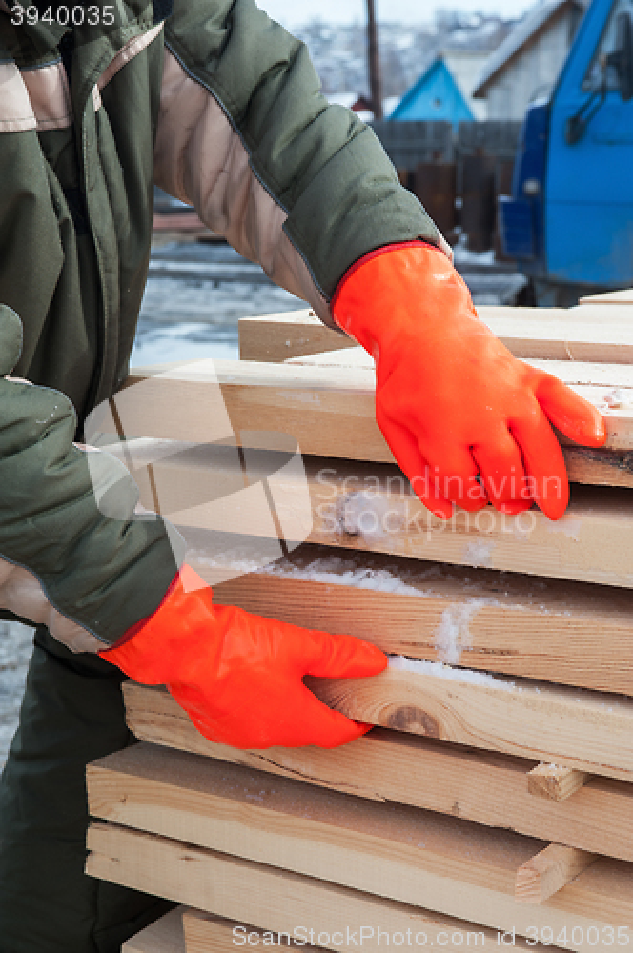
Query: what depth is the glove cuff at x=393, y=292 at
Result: 1.21 m
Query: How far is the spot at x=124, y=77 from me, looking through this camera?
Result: 1.27 m
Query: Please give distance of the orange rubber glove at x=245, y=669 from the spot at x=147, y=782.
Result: 0.22 m
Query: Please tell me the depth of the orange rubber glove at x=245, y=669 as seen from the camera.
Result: 1.19 m
